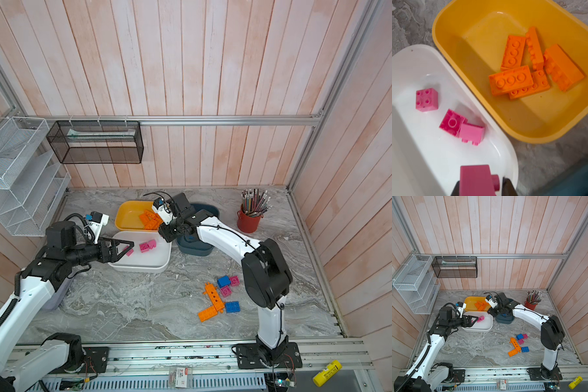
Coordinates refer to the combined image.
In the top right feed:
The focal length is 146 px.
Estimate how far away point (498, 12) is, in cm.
28.5
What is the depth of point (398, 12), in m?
0.342
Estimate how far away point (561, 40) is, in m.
0.224
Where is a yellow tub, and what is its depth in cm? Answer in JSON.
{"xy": [529, 123], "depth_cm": 22.5}
